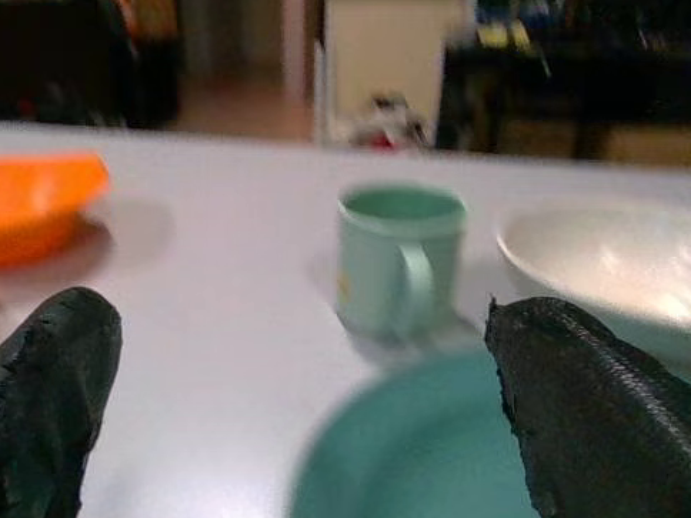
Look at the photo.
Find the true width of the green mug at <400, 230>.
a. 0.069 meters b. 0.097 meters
a
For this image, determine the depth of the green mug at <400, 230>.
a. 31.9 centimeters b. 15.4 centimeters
a
